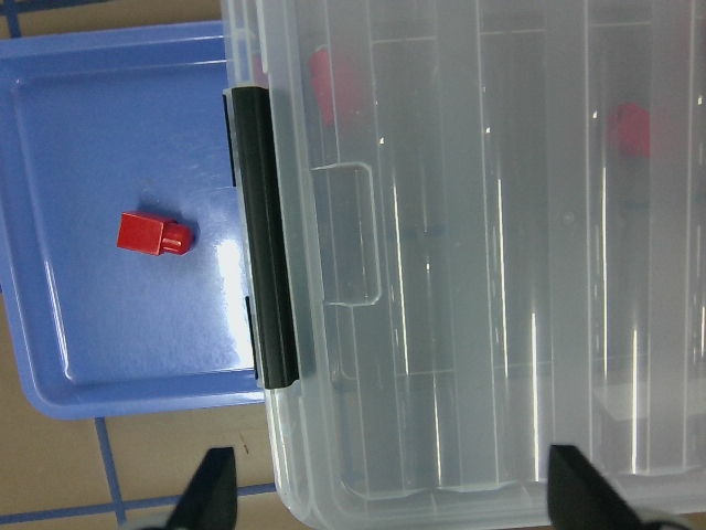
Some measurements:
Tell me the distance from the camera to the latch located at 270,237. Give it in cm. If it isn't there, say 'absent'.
About 29.8cm

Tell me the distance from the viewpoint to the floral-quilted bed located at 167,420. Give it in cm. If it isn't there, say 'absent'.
absent

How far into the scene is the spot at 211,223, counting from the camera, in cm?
About 46.5cm

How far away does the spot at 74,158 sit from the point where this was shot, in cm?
About 45.3cm

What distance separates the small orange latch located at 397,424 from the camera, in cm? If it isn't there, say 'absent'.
absent

